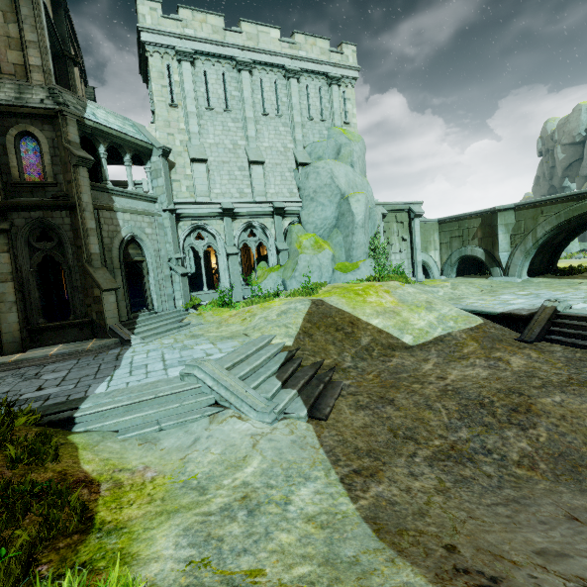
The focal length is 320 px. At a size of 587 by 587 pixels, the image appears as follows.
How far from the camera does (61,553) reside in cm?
349

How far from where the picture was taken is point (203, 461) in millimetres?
5641

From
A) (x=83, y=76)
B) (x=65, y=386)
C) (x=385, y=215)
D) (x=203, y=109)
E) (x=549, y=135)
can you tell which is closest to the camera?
(x=65, y=386)

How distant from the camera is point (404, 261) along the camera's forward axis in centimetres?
2390

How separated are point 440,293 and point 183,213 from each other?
48.5 feet

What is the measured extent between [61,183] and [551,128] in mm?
75437

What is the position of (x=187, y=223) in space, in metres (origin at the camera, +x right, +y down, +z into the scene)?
(-5.98, -3.98, 17.79)

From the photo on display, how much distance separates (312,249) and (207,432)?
14.1m

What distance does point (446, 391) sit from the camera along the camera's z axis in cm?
818

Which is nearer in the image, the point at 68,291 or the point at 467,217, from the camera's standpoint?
the point at 68,291

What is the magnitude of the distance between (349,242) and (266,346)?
432 inches

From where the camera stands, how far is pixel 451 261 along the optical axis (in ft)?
81.9

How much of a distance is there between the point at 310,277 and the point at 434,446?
38.7 ft

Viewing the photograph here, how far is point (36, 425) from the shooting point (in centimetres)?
621

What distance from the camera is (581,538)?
3.90m

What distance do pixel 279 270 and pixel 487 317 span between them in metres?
11.2

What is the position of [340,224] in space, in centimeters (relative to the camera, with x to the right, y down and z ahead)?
(292, -436, 1987)

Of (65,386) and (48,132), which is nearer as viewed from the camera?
(65,386)

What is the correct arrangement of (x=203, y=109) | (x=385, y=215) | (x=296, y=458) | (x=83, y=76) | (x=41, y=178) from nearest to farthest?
(x=296, y=458), (x=41, y=178), (x=203, y=109), (x=385, y=215), (x=83, y=76)

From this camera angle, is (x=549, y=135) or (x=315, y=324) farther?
(x=549, y=135)

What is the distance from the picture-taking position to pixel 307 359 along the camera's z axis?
10.1 m

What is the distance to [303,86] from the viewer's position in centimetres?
2066

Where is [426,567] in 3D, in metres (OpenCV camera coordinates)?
(1.31, 2.70, 3.16)
